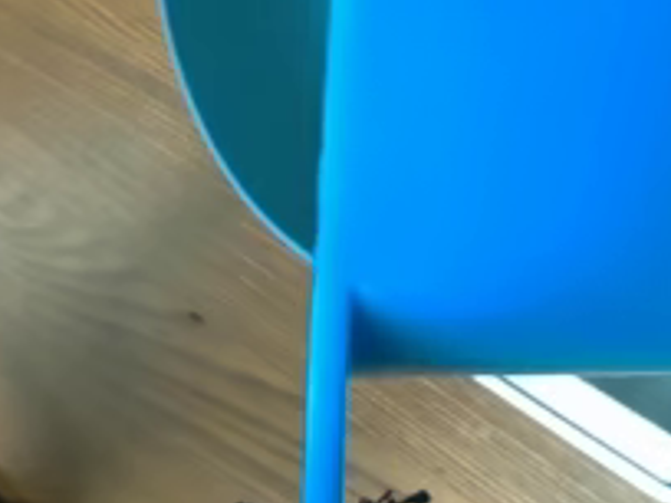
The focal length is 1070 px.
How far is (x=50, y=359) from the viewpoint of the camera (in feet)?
1.854

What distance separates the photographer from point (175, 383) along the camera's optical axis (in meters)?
0.486

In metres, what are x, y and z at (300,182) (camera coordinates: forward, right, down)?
(0.273, -0.009, -0.018)

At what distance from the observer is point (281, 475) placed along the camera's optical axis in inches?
17.53

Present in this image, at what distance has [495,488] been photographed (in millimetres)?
365

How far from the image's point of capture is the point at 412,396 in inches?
15.10

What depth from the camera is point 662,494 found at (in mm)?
304

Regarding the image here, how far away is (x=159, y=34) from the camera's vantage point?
1.463ft

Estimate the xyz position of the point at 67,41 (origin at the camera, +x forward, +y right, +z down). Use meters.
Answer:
(0.497, -0.126, -0.100)

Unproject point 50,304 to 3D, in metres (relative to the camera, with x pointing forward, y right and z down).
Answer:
(0.554, -0.147, 0.026)

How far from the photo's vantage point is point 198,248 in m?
0.455

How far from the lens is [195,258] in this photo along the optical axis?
1.502 ft
